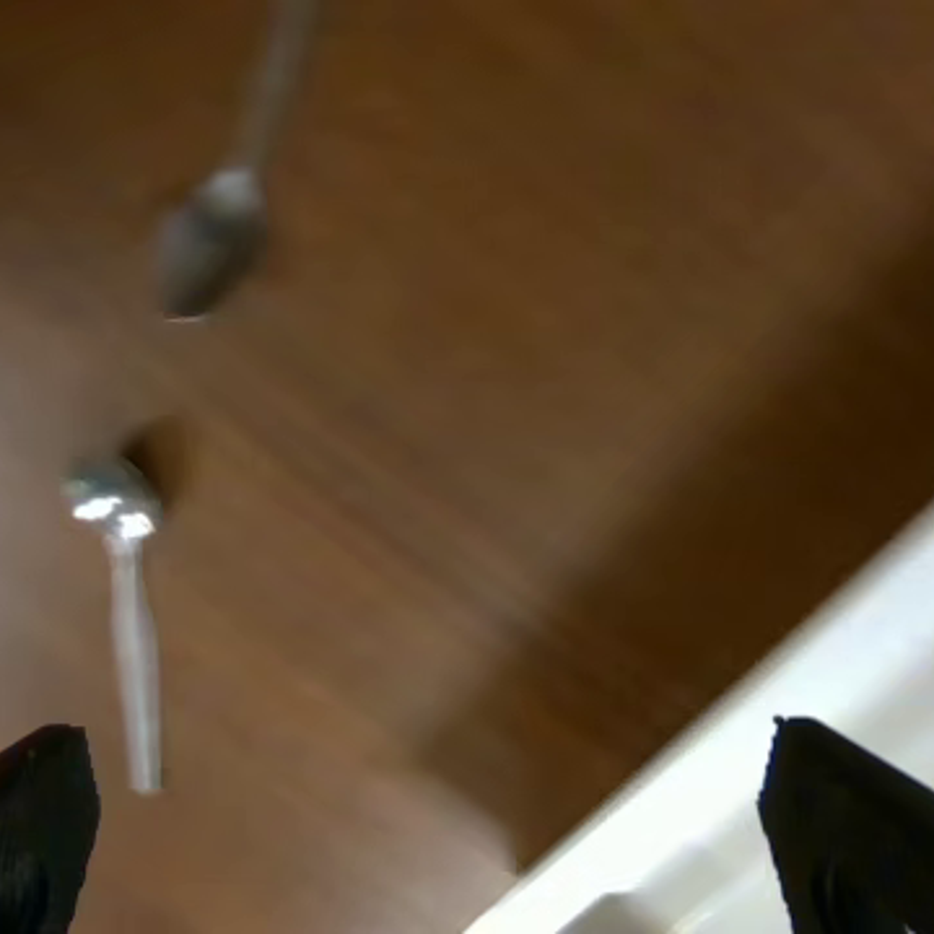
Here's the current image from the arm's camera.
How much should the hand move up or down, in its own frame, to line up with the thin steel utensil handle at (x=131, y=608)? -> Down: 101 mm
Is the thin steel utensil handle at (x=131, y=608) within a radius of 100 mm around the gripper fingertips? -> No
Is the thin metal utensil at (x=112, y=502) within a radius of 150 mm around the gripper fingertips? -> No
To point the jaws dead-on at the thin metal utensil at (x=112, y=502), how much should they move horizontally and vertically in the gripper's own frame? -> Left: 104 mm; down: 56 mm
